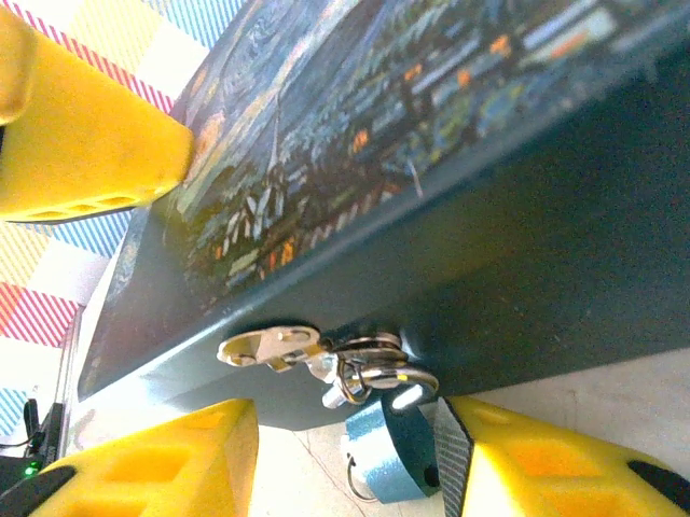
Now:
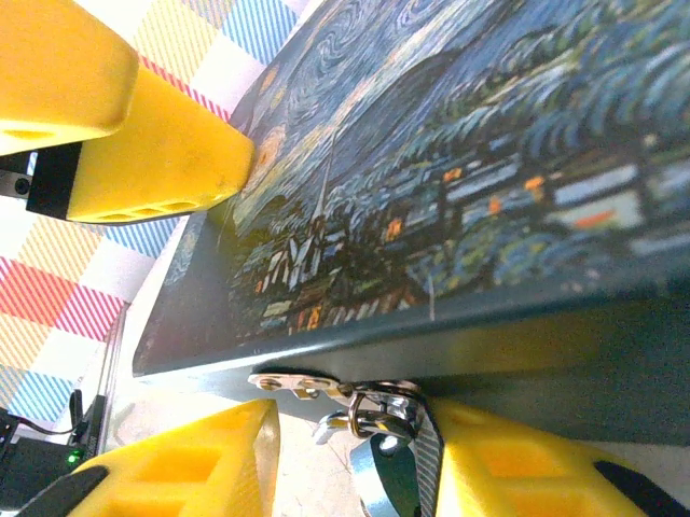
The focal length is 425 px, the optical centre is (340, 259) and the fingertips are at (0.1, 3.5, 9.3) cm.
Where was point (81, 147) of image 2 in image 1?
[2, 138]
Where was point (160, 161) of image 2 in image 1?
[89, 154]
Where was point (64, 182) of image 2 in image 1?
out of view
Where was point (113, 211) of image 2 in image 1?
[45, 208]
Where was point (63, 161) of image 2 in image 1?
out of view
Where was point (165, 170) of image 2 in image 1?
[97, 164]
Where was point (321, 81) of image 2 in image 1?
[256, 59]
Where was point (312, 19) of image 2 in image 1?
[238, 16]
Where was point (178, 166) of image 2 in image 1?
[111, 159]
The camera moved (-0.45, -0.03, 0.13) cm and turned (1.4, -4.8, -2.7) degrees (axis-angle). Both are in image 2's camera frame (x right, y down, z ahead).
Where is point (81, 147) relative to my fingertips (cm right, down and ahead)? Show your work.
Same point in image 1: (2, 138)
Lens distortion: too large to triangulate
Depth by eye ≈ 12.9 cm
Right of the camera = (x - centre x) * depth / focal length = (81 - 340) * 12.9 / 425 = -7.9 cm
Down from the camera = (y - centre y) * depth / focal length = (147 - 259) * 12.9 / 425 = -3.4 cm
From the fingertips = (right, down, depth) - fingertips = (-7.9, -3.4, 12.9) - (0.1, 3.5, 9.3) = (-8.0, -6.9, 3.6) cm
Between the fingers? no
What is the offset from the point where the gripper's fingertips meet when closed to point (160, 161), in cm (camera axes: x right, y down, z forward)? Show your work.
Same point in image 1: (89, 154)
Lens distortion: too large to triangulate
Depth by eye ≈ 12.6 cm
Right of the camera = (x - centre x) * depth / focal length = (160 - 340) * 12.6 / 425 = -5.3 cm
Down from the camera = (y - centre y) * depth / focal length = (161 - 259) * 12.6 / 425 = -2.9 cm
From the fingertips = (right, down, depth) - fingertips = (-5.3, -2.9, 12.6) - (0.1, 3.5, 9.3) = (-5.4, -6.4, 3.3) cm
Between the fingers? no
